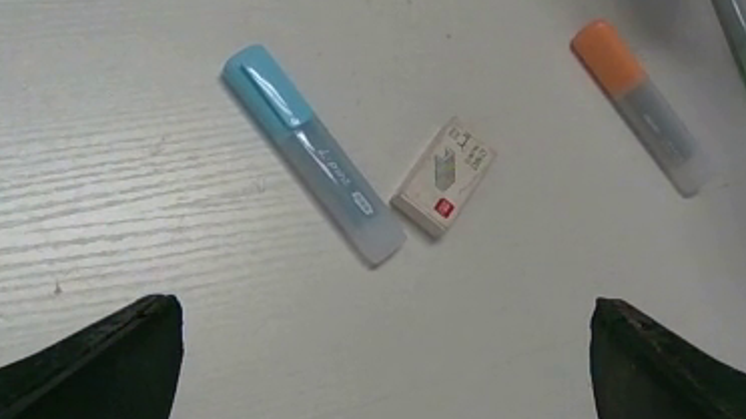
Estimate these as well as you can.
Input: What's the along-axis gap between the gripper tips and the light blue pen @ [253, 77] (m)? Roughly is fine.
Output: Approximately 0.20 m.
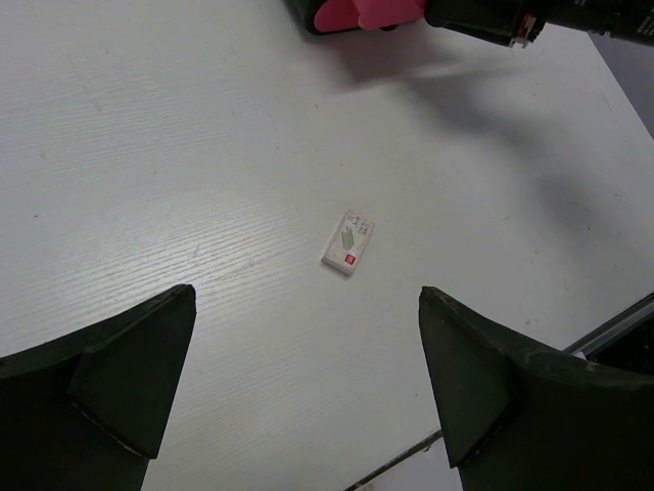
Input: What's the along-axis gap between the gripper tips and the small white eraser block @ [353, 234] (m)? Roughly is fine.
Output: Approximately 0.17 m.
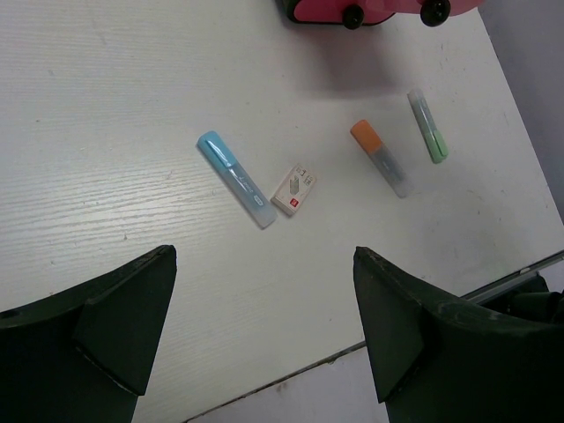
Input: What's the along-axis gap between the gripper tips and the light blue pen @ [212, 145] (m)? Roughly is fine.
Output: Approximately 0.20 m.
